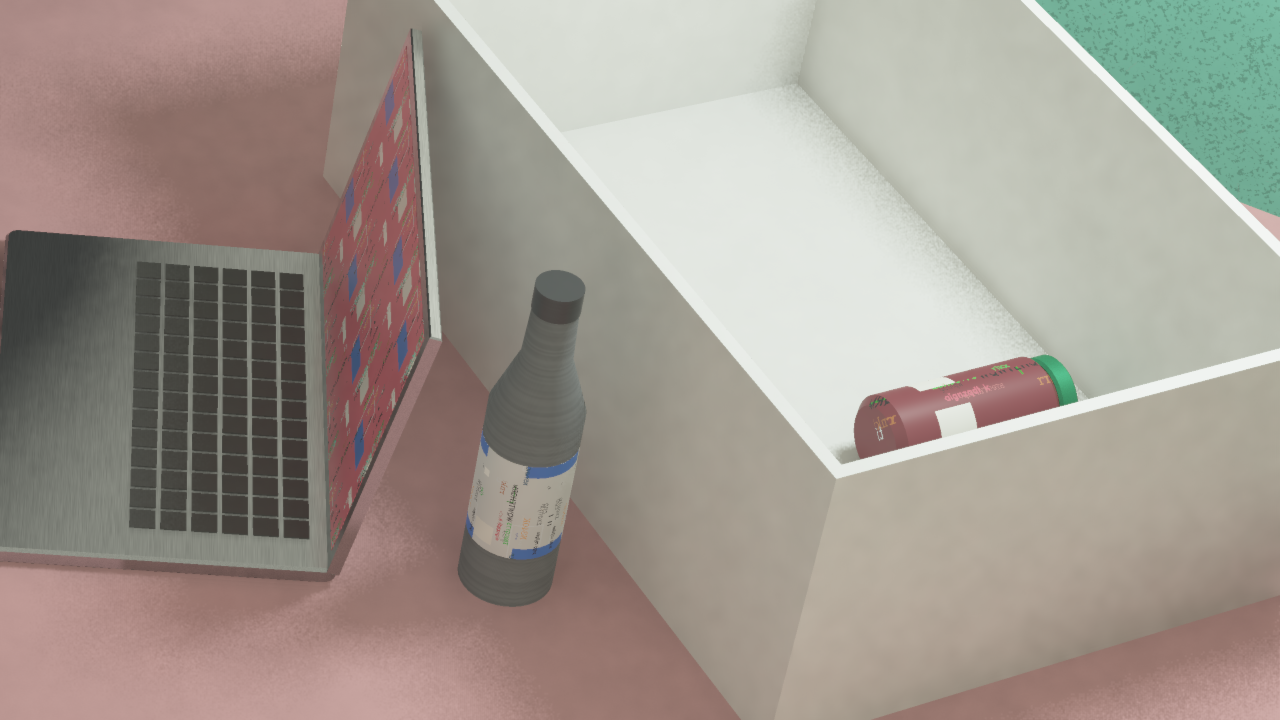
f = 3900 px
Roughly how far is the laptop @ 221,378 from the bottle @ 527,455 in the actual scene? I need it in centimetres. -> Approx. 28 centimetres.
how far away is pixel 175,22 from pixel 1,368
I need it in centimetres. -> Approx. 43 centimetres.
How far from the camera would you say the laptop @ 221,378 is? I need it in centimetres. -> Approx. 252 centimetres.
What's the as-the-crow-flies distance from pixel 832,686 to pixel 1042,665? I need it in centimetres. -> Approx. 17 centimetres.
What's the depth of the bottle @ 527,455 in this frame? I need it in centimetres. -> Approx. 233 centimetres.
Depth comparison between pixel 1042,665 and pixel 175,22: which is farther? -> Pixel 175,22.
